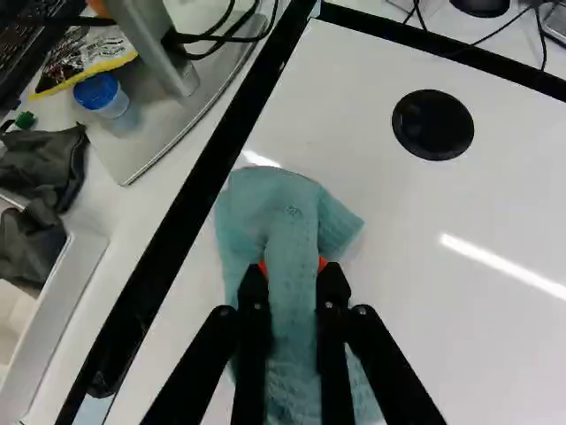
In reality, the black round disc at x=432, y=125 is 9 cm wide.
